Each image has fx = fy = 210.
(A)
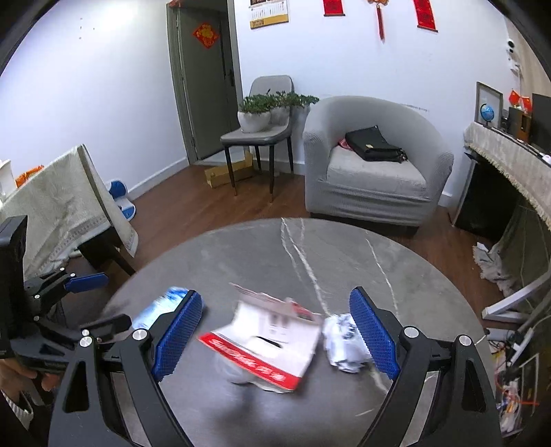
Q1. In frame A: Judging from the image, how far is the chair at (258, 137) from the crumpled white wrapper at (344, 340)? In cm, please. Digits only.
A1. 121.5

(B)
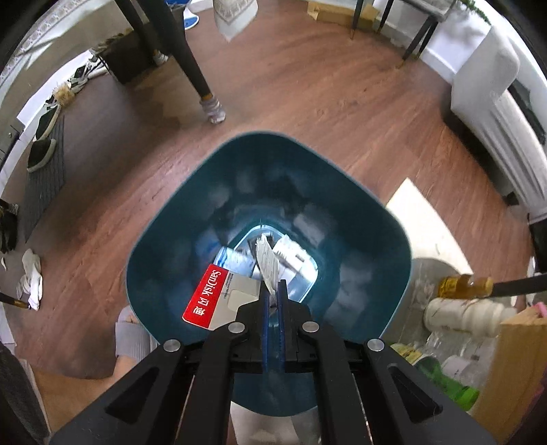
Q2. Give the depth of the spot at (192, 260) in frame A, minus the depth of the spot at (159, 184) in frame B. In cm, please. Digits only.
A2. -20.1

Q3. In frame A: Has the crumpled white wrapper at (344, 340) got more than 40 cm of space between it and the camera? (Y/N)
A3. N.

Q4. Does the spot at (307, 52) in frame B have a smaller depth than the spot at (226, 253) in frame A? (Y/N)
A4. N.

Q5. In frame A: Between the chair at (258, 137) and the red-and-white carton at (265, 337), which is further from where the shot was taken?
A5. chair

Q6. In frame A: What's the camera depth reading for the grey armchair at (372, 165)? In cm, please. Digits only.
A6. 89.6

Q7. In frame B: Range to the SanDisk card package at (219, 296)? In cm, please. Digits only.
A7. 14.6

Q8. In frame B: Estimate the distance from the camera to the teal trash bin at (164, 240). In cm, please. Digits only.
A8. 19.6

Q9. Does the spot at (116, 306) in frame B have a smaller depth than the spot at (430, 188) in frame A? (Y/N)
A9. Y.

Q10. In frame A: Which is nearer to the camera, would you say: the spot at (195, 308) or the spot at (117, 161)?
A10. spot at (195, 308)

